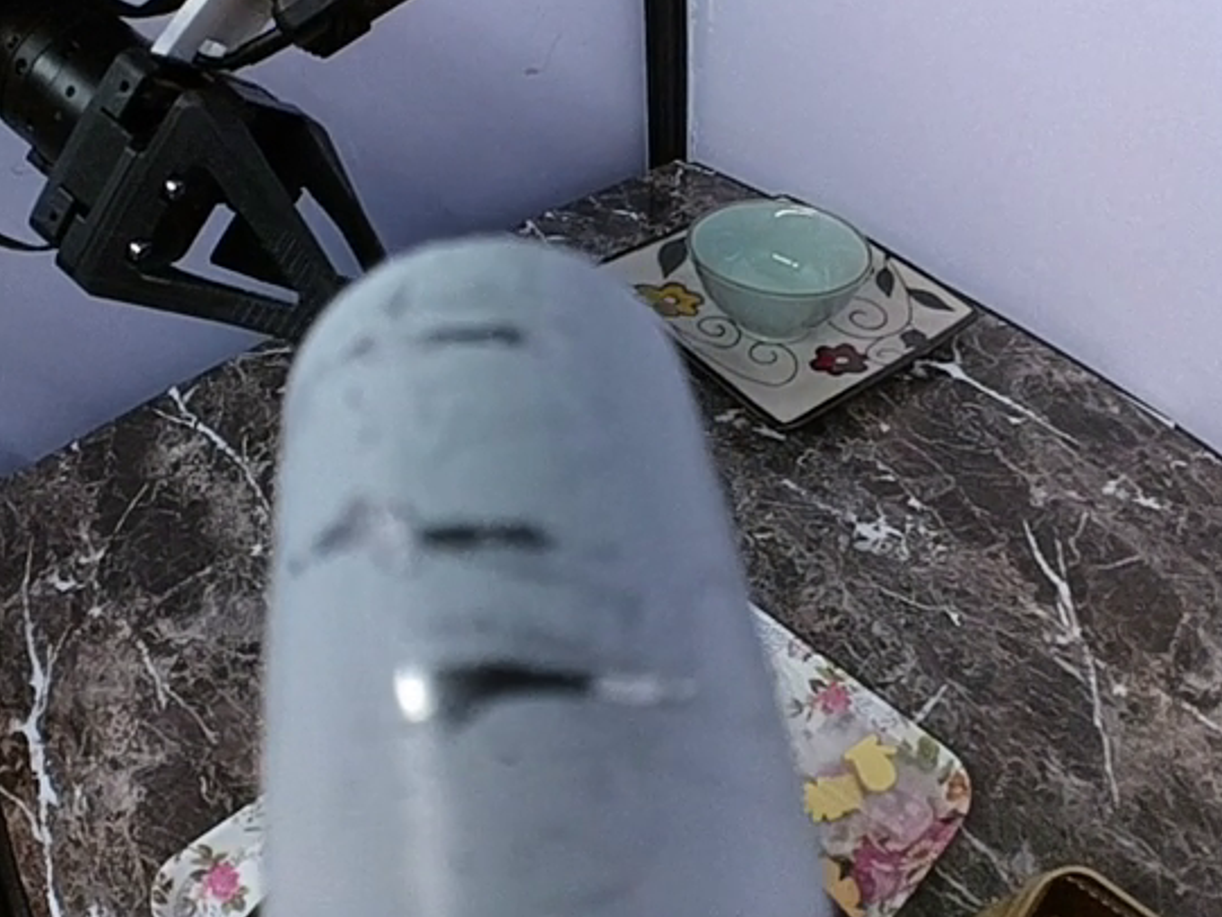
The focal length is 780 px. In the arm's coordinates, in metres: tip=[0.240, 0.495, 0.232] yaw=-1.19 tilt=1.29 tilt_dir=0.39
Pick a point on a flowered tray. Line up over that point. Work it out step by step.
Flowered tray: at (843, 750)
Where the gripper would land: below the picture
Error right in the picture ≈ 0.115 m
Error up in the picture ≈ 0.089 m
Picture right, in the arm's axes = (cos(yaw), sin(yaw)) = (cos(-1.19), sin(-1.19)) = (0.372, -0.928)
Picture up, in the arm's axes = (-sin(yaw), cos(yaw)) = (0.928, 0.372)
Move = error right × picture right + error up × picture up = 0.115 × (0.372, -0.928) + 0.089 × (0.928, 0.372) = (0.125, -0.074) m
Goal = tip + move = (0.240, 0.495) + (0.125, -0.074) = (0.365, 0.421) m
Distance to move = √(0.125² + (-0.074)²) = 0.145 m
Already lined up (within 0.02 m)? 0.145 ≥ 0.02, so no
